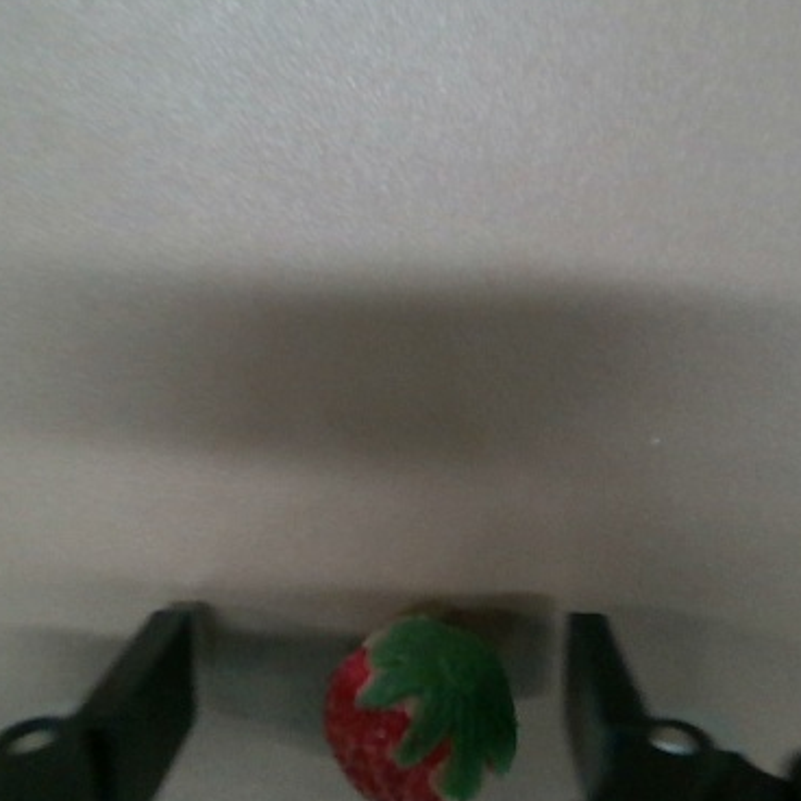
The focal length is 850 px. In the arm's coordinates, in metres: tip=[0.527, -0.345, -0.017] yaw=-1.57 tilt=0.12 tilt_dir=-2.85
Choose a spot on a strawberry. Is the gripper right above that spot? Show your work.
Strawberry: at (421, 712)
Spot straight below the gripper: (378, 648)
Gap right in the image: about 0.008 m
Gap up in the image: about 0.009 m (measured parallel to the ground, though from here the point appears below the landing spot)
Image right, in the arm's axes = (cos(yaw), sin(yaw)) = (cos(-1.57), sin(-1.57)) = (0.001, -1.000)
Image up, in the arm's axes = (-sin(yaw), cos(yaw)) = (1.000, 0.001)
Move = gap right * image right + gap up * image up = 0.008 * (0.001, -1.000) + 0.009 * (1.000, 0.001) = (0.009, -0.008) m
New position = tip + move = (0.527, -0.345) + (0.009, -0.008) = (0.536, -0.353) m
Distance to move = sqrt(0.009^2 + (-0.008)^2) = 0.012 m
Lined up (within 0.02 m)? 0.012 < 0.02, so yes
